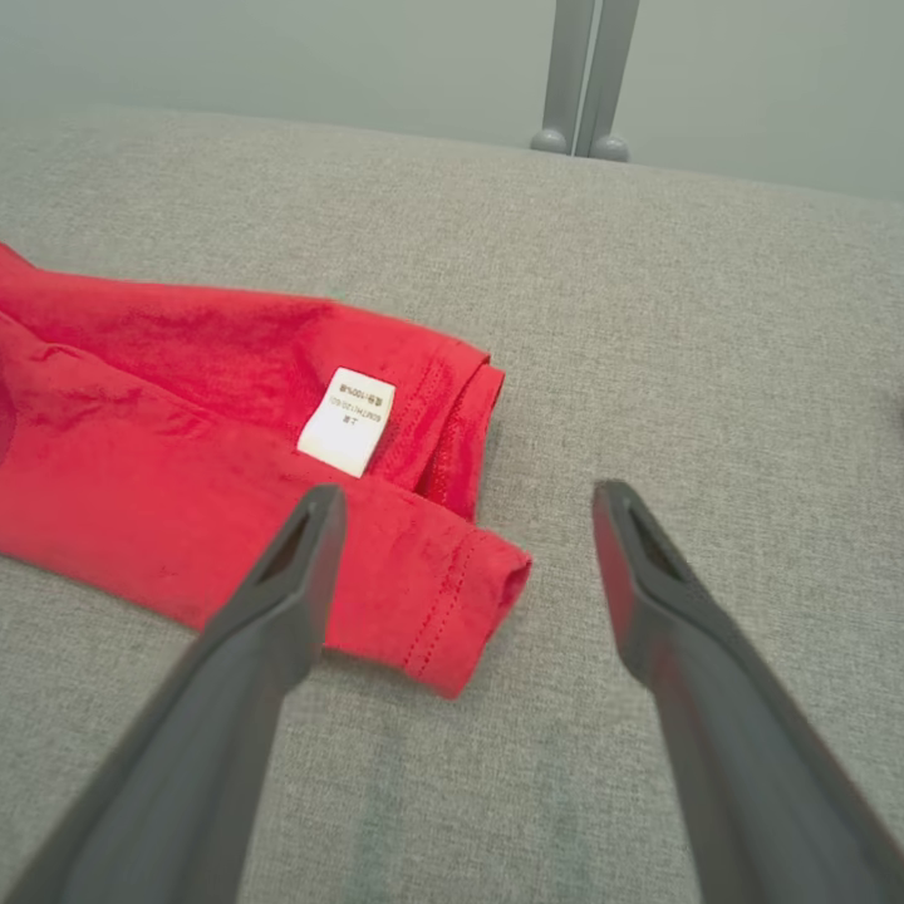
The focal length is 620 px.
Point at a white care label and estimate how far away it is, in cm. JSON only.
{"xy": [342, 431], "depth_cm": 20.4}
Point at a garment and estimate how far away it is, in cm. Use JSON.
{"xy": [136, 387], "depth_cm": 23.6}
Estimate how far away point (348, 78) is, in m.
0.675
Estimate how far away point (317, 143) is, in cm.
40.9
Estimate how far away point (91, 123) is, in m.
0.424
